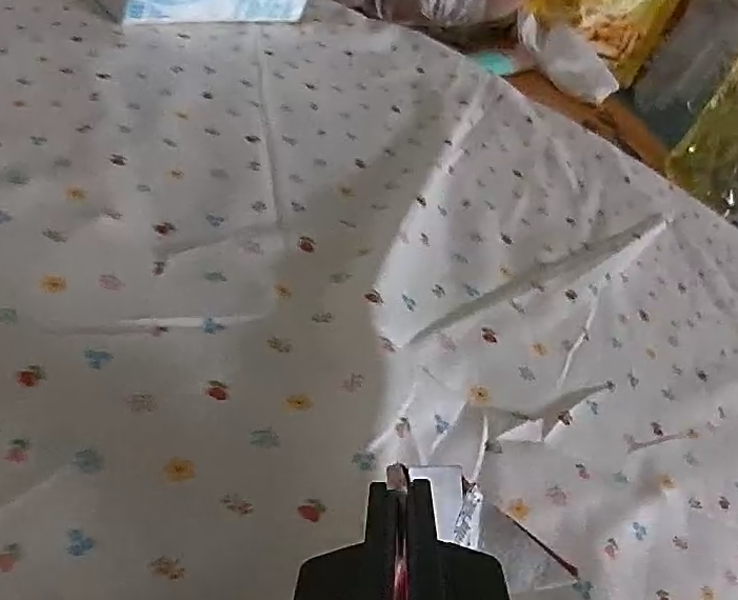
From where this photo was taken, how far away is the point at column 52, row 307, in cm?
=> 18.6 cm.
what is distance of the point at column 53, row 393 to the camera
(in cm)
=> 16.5 cm or so.
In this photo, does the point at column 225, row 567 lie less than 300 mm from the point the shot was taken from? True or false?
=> true
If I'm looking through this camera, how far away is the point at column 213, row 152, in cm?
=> About 28.1 cm.
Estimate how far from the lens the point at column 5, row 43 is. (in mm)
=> The depth is 288 mm.
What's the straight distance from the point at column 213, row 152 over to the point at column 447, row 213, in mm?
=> Estimated: 118 mm.
